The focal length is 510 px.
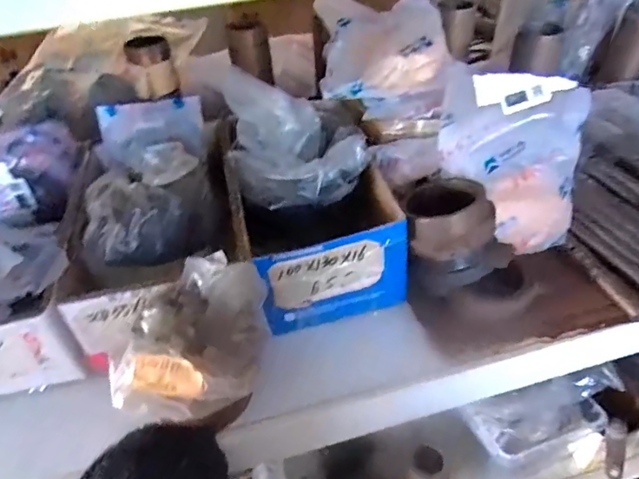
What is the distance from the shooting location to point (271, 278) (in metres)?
0.415

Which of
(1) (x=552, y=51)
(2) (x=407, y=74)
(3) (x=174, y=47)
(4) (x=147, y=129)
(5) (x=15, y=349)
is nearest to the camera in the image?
(5) (x=15, y=349)

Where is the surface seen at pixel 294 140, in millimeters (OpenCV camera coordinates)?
(-24, -96, 492)

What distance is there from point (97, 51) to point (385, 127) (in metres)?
0.448

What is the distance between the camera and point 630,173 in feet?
1.960

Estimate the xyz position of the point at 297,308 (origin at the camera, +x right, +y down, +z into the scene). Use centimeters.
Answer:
(-2.0, 6.1, 44.9)

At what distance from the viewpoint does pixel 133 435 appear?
1.278 feet

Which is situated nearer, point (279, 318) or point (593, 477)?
point (279, 318)

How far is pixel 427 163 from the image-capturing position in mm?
490

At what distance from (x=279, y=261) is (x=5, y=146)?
327mm

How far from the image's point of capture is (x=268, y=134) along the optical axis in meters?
0.483

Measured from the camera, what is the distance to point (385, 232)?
16.46 inches

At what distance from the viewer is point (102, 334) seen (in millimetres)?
424

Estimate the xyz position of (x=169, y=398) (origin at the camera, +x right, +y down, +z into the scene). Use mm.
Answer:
(-101, 107, 341)

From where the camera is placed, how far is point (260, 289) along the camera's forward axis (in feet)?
1.317

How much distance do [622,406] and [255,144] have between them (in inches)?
25.00

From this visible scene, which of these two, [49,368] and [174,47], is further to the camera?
[174,47]

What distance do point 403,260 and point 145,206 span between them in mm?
225

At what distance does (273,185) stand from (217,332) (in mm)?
147

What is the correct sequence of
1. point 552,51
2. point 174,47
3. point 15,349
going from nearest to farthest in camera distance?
point 15,349
point 552,51
point 174,47

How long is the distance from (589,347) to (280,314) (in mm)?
278

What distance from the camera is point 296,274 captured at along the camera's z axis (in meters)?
0.419

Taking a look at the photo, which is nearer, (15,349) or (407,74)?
(15,349)
